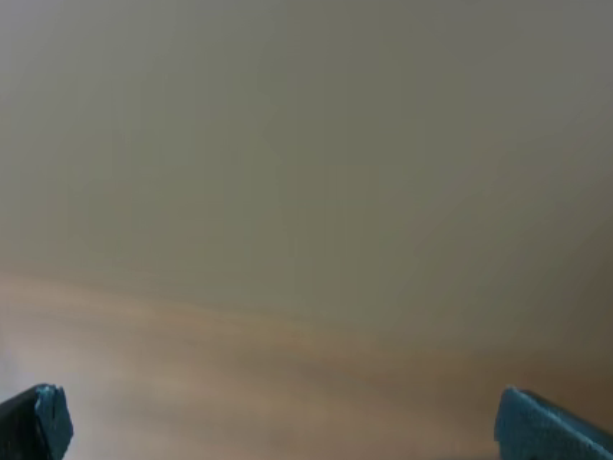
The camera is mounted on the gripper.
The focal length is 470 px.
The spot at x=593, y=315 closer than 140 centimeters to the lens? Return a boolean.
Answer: True
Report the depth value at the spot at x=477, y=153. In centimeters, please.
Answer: 54.5 centimeters.
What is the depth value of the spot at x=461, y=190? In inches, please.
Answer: The spot at x=461, y=190 sits about 22.4 inches away.
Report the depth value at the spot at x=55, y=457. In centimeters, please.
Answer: Depth: 8.9 centimeters.
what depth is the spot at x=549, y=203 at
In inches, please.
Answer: Approximately 21.9 inches.
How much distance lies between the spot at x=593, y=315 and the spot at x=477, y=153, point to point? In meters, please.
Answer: It's about 0.272 meters.
